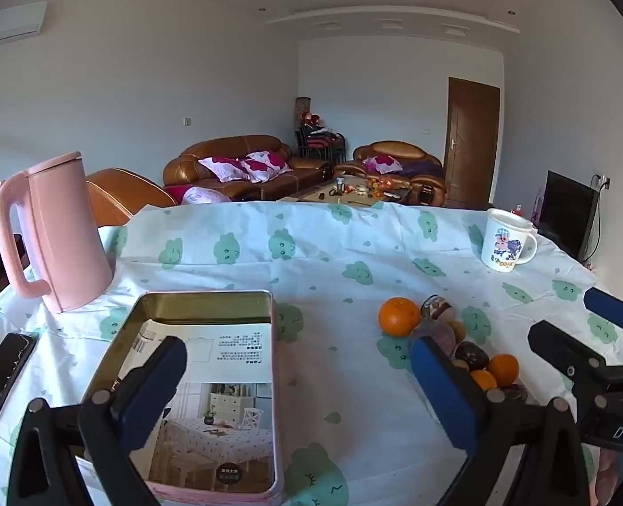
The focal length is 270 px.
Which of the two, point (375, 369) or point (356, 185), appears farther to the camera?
point (356, 185)

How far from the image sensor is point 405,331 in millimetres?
265

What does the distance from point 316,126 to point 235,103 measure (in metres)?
1.502

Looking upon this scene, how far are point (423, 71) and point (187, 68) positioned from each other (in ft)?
11.406

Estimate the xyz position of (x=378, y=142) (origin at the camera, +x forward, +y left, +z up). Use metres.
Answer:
(3.907, -1.060, 1.720)

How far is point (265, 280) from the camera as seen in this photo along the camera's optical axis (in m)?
0.373

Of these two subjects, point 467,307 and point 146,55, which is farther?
point 146,55

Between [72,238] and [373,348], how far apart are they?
0.410 meters

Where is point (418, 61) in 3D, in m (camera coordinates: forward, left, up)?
(3.326, -1.777, 3.102)

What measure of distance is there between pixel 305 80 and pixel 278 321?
5.005 meters

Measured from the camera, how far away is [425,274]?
39.7 cm

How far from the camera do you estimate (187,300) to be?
0.267 m

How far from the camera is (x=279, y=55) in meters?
3.533

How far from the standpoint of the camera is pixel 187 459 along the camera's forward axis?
141 mm

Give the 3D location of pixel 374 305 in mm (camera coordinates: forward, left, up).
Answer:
(329, -79, -65)

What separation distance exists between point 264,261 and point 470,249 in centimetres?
40.4

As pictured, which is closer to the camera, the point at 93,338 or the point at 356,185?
the point at 93,338

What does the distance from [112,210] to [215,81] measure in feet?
8.209

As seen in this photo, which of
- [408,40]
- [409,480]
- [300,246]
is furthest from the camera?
[408,40]

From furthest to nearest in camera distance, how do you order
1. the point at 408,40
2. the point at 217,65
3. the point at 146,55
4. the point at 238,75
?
the point at 408,40 > the point at 238,75 > the point at 217,65 > the point at 146,55

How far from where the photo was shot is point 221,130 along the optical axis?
298.4cm

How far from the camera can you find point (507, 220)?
0.413 metres

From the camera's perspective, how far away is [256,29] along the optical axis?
291.8 cm
